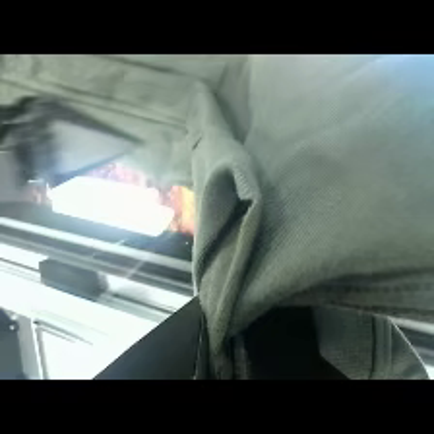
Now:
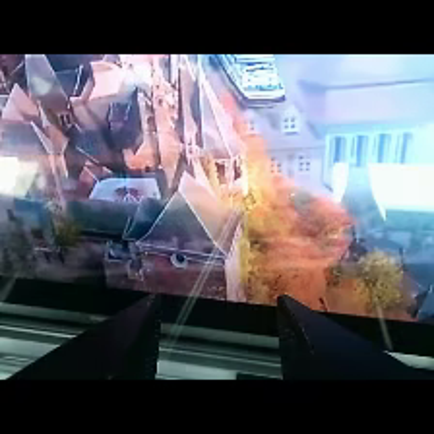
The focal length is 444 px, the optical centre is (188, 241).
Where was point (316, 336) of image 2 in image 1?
on the gripper
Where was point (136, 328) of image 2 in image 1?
on the gripper
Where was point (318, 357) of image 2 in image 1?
on the gripper
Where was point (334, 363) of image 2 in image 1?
on the gripper
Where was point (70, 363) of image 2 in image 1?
on the gripper
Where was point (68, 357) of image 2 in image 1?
on the gripper
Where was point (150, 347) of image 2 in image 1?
on the gripper
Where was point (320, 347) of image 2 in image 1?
on the gripper
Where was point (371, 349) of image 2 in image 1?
on the gripper
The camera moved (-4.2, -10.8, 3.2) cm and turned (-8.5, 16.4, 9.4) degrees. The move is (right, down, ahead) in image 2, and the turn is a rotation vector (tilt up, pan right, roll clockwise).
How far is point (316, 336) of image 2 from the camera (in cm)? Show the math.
In image 1: it moves with the camera, so can't triangulate
Estimated depth ~ 12.8 cm
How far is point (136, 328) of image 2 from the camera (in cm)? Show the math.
In image 1: it moves with the camera, so can't triangulate
Estimated depth ~ 13.3 cm
